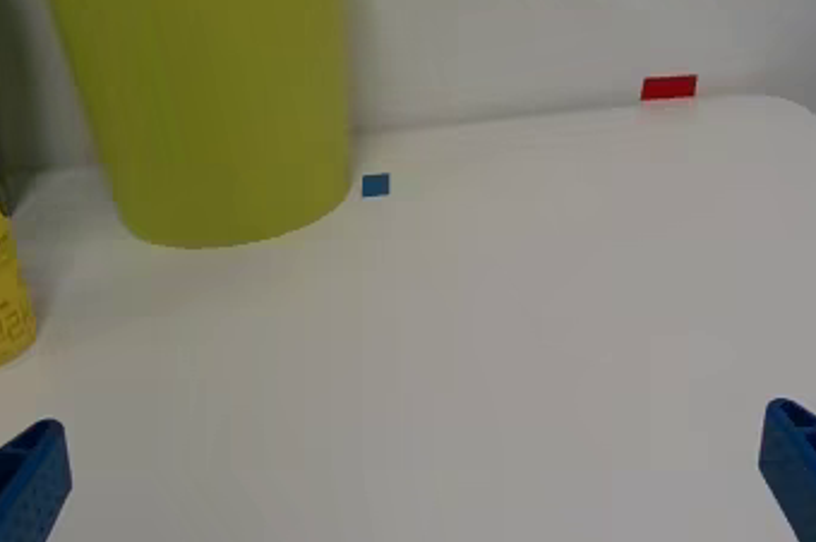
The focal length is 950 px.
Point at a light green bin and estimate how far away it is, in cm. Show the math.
Location: (205, 37)
Opposite edges: (72, 64), (344, 32)
Size in pixels = √((344 - 72)² + (64 - 32)²) = 274 px
Actual size ≈ 16.4 cm
Depth = focal length × actual size / size in pixels = 950 × 16.4 / 274 = 56.9 cm
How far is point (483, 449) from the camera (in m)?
0.39
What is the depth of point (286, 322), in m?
0.49
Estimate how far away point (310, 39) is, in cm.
56.1
